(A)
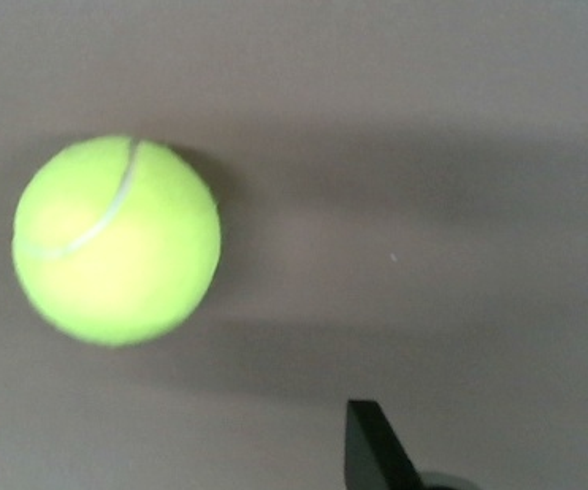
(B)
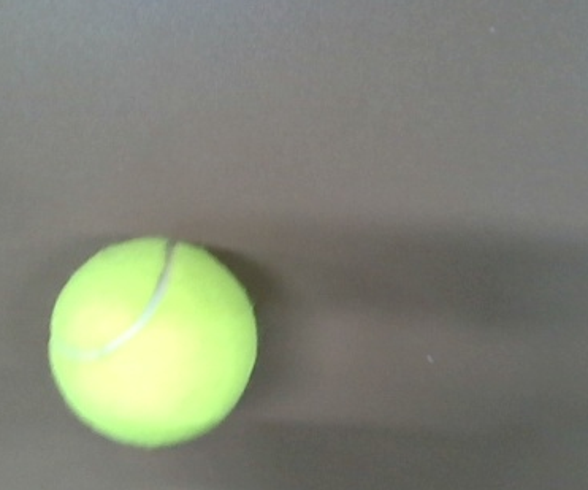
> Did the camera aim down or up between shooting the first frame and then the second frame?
up
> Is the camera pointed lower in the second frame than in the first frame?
no
